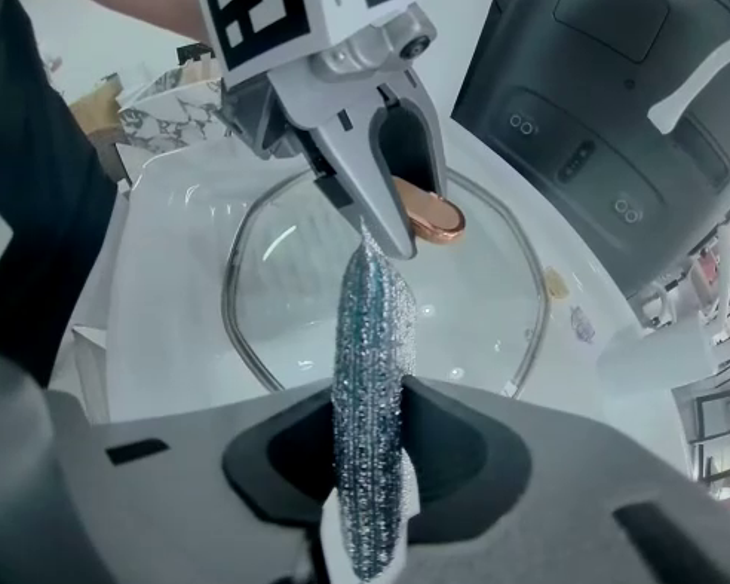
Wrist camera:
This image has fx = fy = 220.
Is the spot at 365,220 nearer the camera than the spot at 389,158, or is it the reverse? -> The spot at 365,220 is closest.
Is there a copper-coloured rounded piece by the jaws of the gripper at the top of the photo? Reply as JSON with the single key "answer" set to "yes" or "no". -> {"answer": "yes"}
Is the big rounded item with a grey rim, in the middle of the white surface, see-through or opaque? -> It is see-through.
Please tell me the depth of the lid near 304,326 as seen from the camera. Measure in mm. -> Close to 182mm.
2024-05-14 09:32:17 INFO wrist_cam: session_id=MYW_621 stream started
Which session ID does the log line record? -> The session ID in the log line is MYW_621.
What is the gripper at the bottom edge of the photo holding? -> a sparkly silvery cloth-like item
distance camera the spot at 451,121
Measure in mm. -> Around 308mm.
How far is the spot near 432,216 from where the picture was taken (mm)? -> 135mm, roughly.
